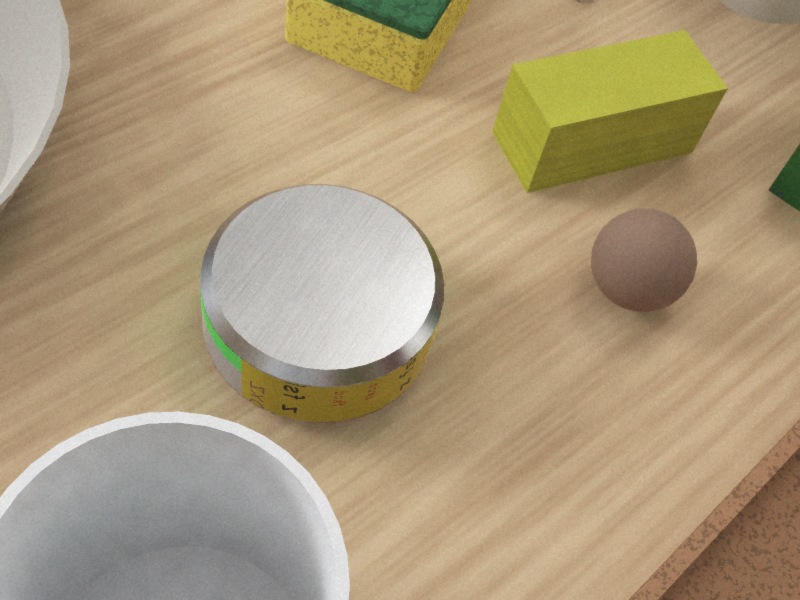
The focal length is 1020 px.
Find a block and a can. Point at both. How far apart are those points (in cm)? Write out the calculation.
Block: at (606, 109), depth ≈ 40.7 cm
Can: at (320, 302), depth ≈ 34.6 cm
Difference in the image plane ≈ 13.3 cm
Depth difference = 40.7 - 34.6 = 6.1 cm
Straight-line distance = sqrt(difference in the image plane^2 + depth difference^2) = sqrt(13.3^2 + 6.1^2) = 14.6 cm
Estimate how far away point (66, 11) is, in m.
0.454
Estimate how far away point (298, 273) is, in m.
0.351
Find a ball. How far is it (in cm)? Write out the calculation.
Location: (644, 260)
Edges: (591, 260), (696, 260)
Apparent size = 696 - 591 = 105 px
True size ≈ 3.8 cm
Distance = focal length * true size / apparent size = 1020 * 3.8 / 105 = 36.9 cm
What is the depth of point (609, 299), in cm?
39.5
